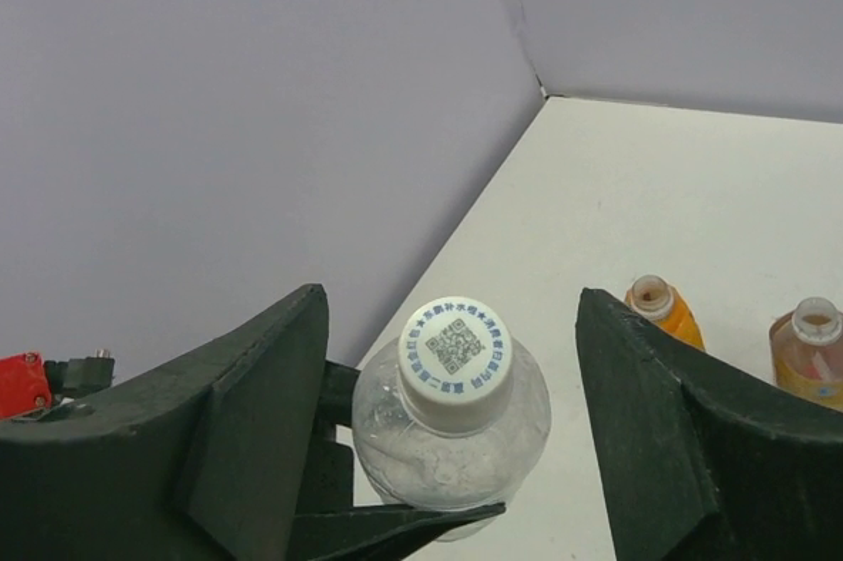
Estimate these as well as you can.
Prompt: Suppose the picture is mirrored left-to-right. Is the orange bottle seen at (654,298) then to the left or right of the small pale bottle seen at (816,336)? Return JSON.
Response: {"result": "right"}

Prompt: If the white cap seen at (456,343) had been mistakenly moved to exactly where the small pale bottle seen at (816,336) is, which way would it need to go back in the image, right or left? Return JSON.
Response: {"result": "left"}

Prompt: If this photo were rotated a quarter turn clockwise, would the white cap seen at (456,343) end up above or below the orange bottle seen at (654,298)? Return JSON.
Response: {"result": "above"}

